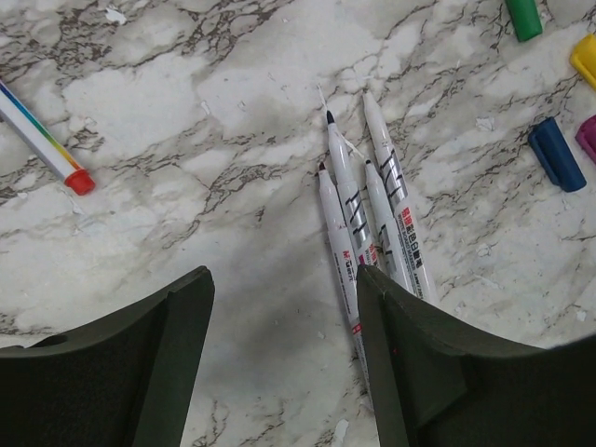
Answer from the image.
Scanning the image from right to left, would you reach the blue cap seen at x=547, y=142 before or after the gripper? before
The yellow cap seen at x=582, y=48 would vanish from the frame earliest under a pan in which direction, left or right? left
